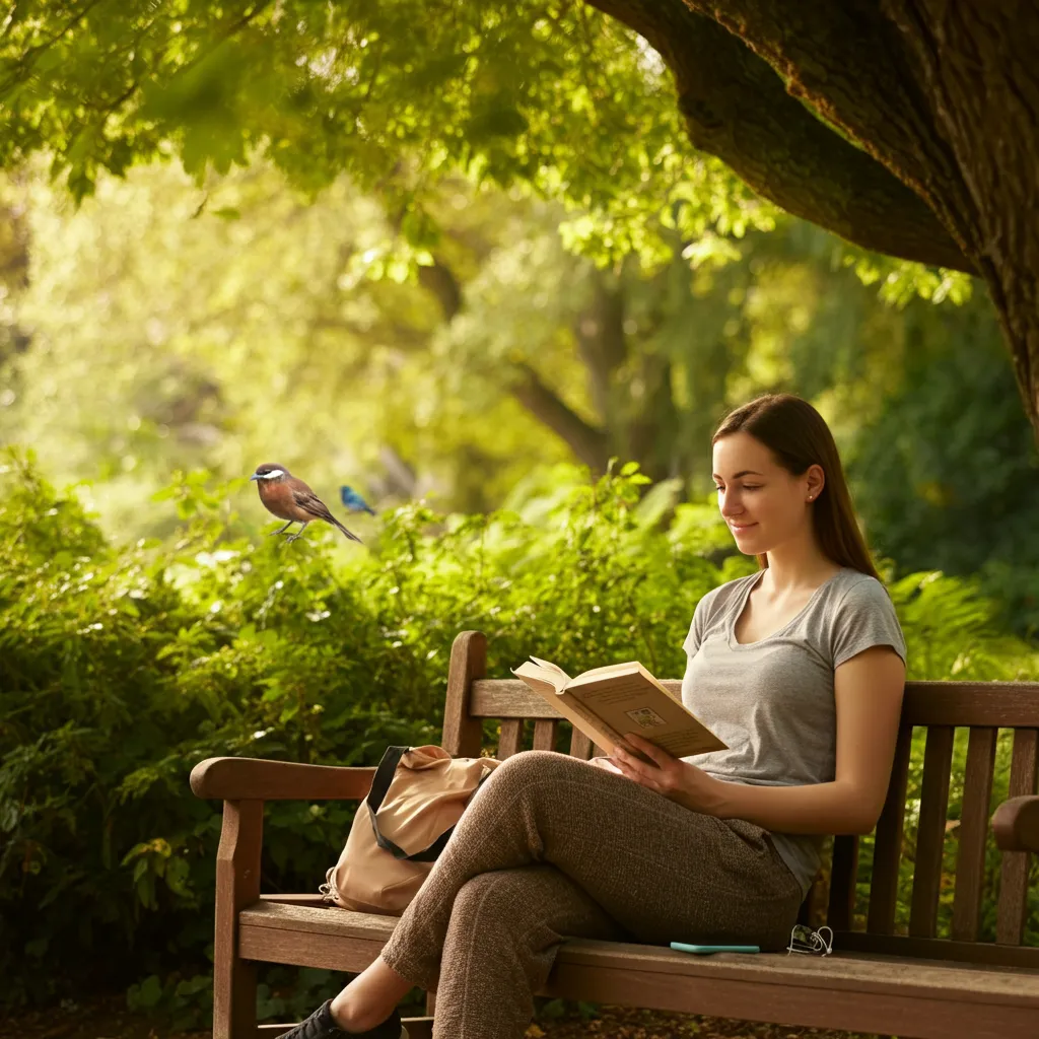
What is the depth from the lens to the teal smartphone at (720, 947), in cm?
535.2
